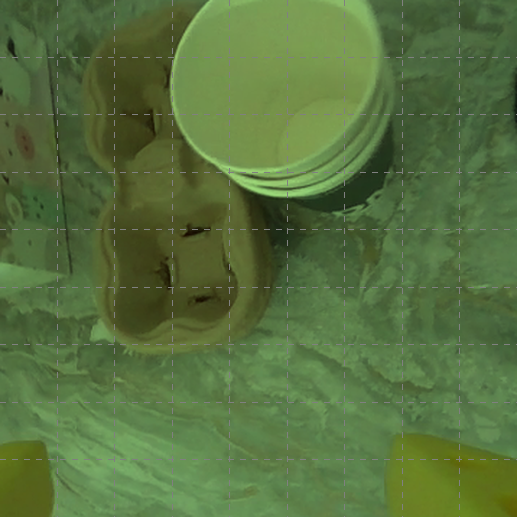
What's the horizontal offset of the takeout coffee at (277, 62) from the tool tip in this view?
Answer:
Best guess: 3.1 centimetres right.
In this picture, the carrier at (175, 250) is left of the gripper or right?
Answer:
Left, as far as I can tell.
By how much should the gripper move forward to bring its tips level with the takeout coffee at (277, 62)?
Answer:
Something like 21.5 centimetres.
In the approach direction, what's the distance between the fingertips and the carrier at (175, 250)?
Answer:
Roughly 26.7 centimetres ahead of the tips.
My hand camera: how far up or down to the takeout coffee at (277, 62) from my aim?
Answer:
Around 3.8 centimetres up, I think.
